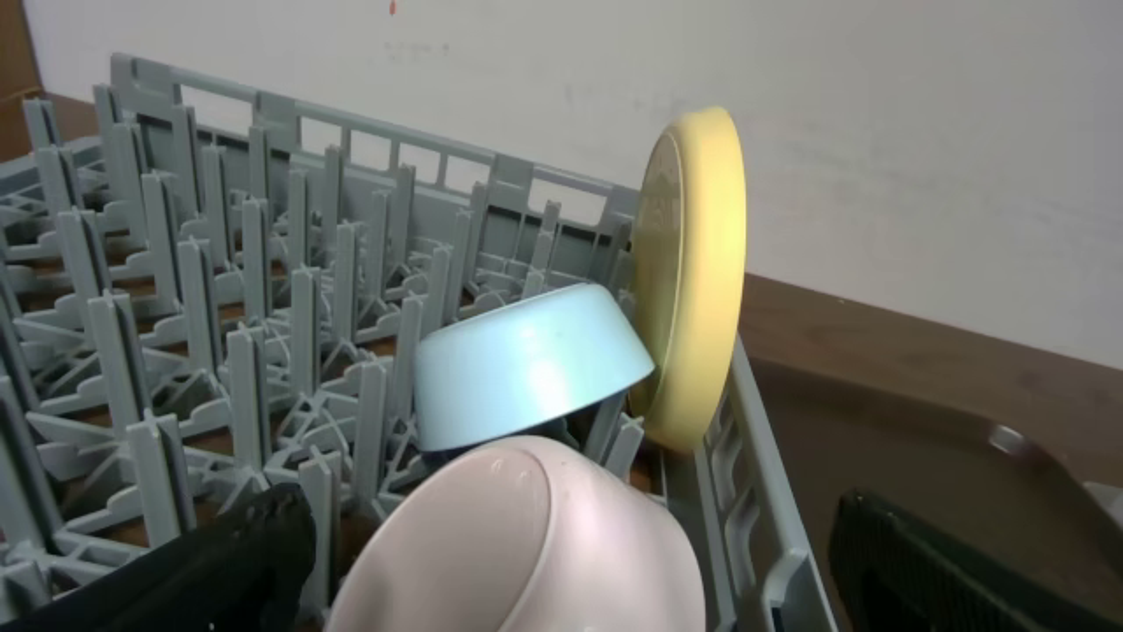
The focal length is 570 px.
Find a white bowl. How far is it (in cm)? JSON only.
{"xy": [536, 359], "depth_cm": 23.1}
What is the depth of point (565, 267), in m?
0.490
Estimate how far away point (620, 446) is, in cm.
23.7
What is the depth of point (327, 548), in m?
0.200
